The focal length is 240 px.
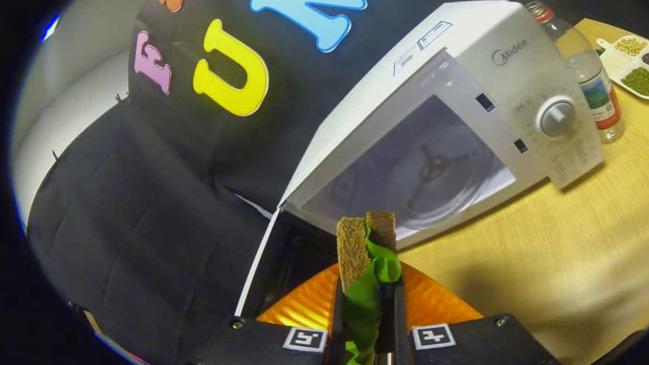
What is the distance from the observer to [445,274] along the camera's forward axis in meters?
0.314

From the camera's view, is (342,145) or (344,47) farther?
(344,47)

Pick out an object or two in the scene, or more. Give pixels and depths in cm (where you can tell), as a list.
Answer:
- white microwave (483, 77): 13.7 cm
- glass turntable (434, 174)
- sandwich (363, 248): 11.8 cm
- plastic bottle (591, 77)
- orange ribbed plate (431, 304): 8.5 cm

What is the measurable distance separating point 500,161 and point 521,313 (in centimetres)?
21.7

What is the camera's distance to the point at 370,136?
228mm

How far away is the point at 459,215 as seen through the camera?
1.020 ft

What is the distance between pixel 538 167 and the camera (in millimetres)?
204

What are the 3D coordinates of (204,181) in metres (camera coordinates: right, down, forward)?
(-0.571, 0.000, 1.063)

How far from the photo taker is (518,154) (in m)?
0.200

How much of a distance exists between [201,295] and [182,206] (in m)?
0.427

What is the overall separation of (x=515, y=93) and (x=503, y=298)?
0.265 m

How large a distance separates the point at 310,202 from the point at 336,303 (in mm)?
229

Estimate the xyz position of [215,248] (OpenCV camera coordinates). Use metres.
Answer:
(-0.464, 0.314, 0.924)

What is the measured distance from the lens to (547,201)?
211mm

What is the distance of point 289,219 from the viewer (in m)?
0.330

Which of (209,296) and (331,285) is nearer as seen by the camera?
(331,285)

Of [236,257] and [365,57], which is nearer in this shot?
[365,57]

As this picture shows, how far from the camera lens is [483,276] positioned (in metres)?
0.252
